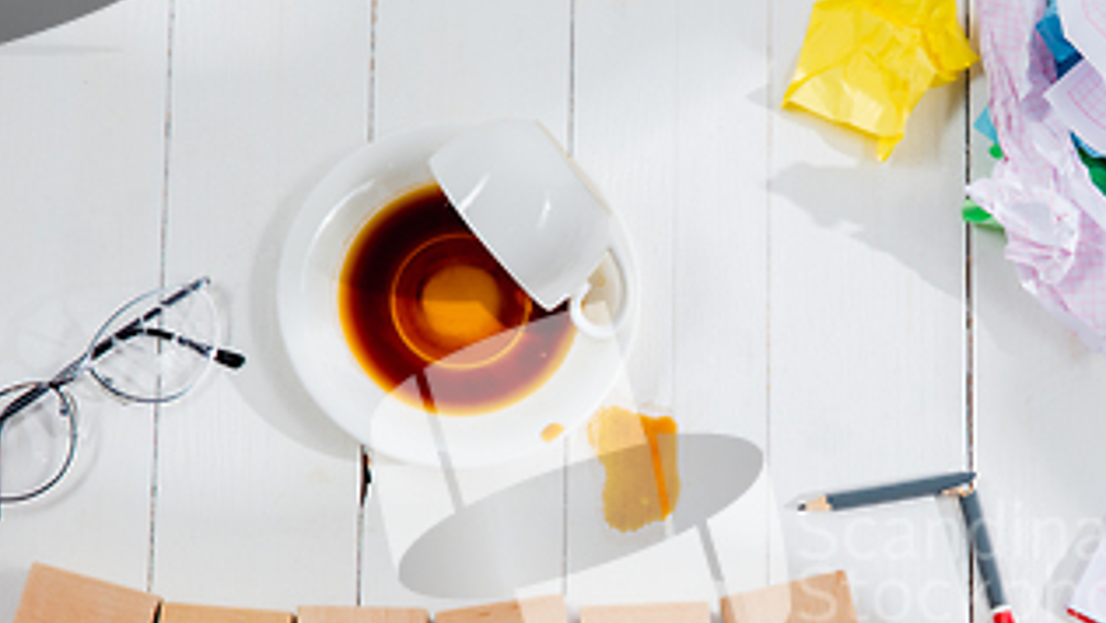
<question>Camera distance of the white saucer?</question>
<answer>29.5 in</answer>
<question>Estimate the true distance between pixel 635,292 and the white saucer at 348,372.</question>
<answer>4.5 in</answer>
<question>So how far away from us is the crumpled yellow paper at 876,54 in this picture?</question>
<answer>30.7 in</answer>
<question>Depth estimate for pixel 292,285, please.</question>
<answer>29.5 in</answer>
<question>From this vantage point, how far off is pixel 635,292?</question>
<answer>29.7 in</answer>
